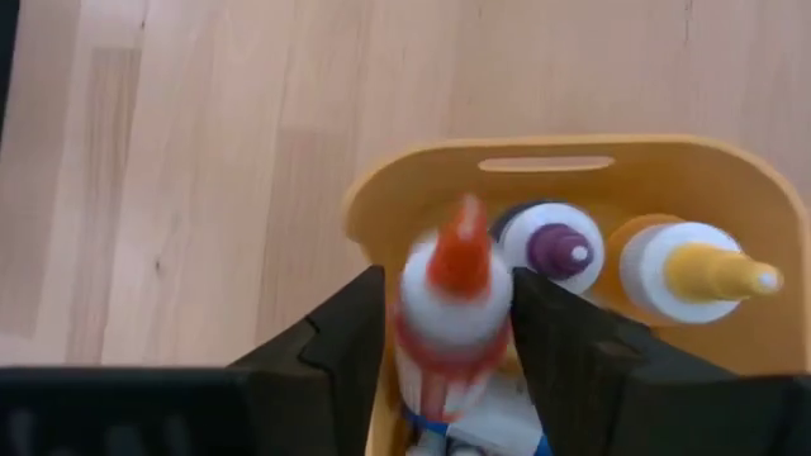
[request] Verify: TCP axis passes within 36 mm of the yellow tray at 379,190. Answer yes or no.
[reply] Yes.
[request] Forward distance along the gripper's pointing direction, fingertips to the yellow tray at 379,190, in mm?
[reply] 55
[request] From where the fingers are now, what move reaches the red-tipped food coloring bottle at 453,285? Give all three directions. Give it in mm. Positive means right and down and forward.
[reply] +0, -11, -14
